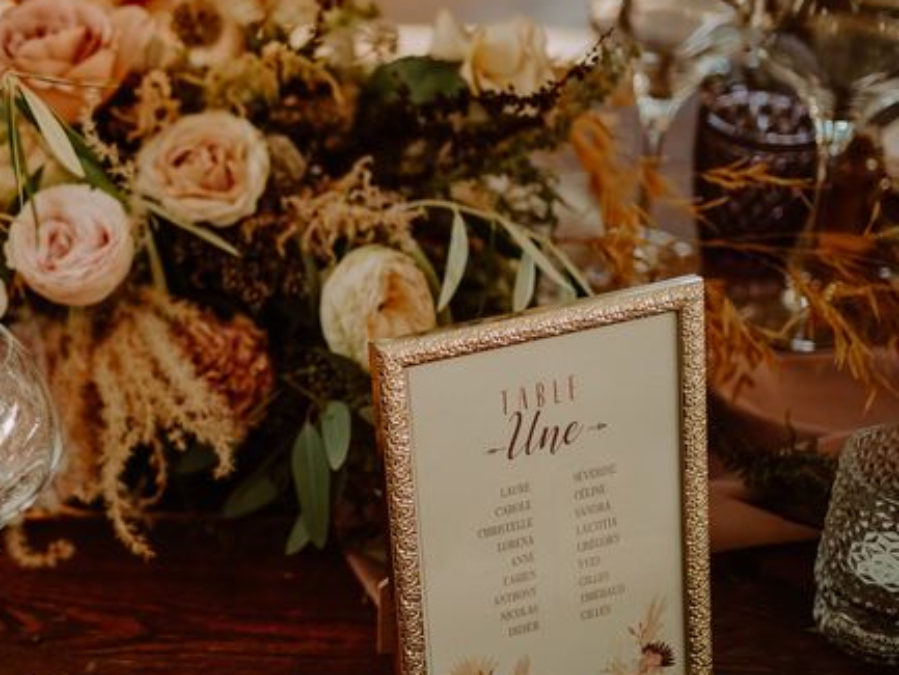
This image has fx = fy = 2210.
Question: Report the depth value at the white table card. Give it in metres. Reply in plain English.
Answer: 0.953 metres, roughly.

Question: Camera distance of the dried orange grass plume at (150, 397) in metres? Reply in plain English.
Answer: The dried orange grass plume at (150, 397) sits about 1.065 metres away.

